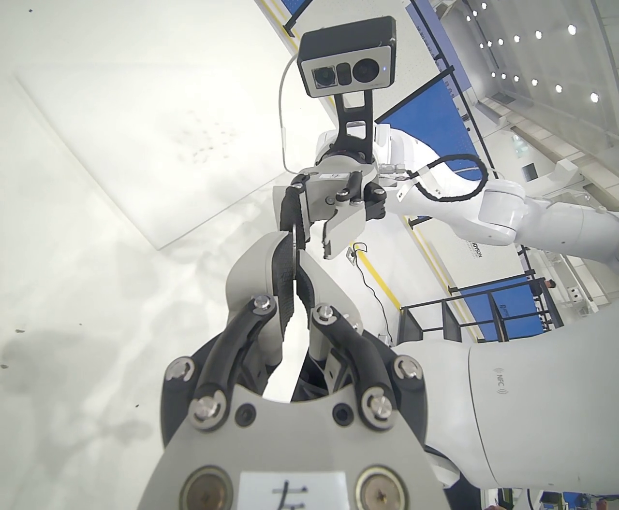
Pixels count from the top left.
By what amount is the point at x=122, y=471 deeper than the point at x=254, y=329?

About 3.0 in

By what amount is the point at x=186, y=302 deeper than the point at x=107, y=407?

About 2.7 in

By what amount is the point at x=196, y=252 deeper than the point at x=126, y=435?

About 3.4 in

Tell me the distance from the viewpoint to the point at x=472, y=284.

About 148.1 in

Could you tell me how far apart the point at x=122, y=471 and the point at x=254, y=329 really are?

About 7.8 in

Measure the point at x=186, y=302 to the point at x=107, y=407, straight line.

About 4.0 in

